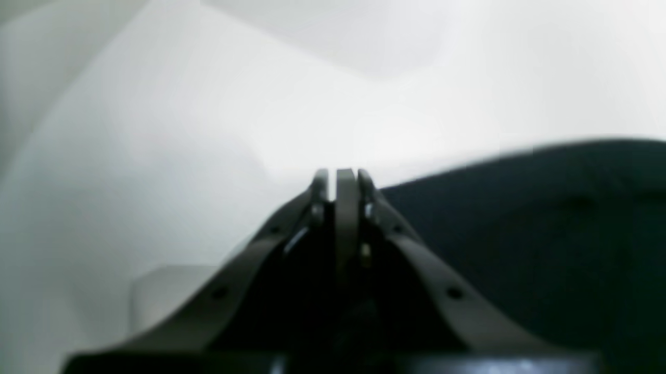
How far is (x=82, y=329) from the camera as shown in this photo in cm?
14.6

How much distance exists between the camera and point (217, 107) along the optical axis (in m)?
0.162

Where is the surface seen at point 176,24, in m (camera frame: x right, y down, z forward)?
(-0.098, -0.101, 0.169)

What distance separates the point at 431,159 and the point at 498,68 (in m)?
0.071

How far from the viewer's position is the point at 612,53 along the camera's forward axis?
0.567 ft

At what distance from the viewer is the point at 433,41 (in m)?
0.170

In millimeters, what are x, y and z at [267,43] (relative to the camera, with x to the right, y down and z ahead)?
(-42, -88, 169)

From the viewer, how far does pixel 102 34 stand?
0.167 m

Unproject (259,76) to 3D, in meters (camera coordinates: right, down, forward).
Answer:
(-0.046, -0.067, 0.166)

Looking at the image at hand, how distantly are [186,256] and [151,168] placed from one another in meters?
0.053

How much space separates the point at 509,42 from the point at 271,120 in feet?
0.495

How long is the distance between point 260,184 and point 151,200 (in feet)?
0.198

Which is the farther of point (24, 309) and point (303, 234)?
point (24, 309)

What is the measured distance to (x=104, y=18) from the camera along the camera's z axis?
0.168 meters

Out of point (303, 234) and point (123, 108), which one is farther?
point (123, 108)

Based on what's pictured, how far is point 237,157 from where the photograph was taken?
157 mm

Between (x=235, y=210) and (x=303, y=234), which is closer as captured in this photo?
(x=303, y=234)

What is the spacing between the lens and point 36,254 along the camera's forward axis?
15.0cm

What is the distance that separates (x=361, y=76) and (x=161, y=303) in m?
0.167

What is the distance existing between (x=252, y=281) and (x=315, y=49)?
0.148 meters

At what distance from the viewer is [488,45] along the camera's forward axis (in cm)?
17.0
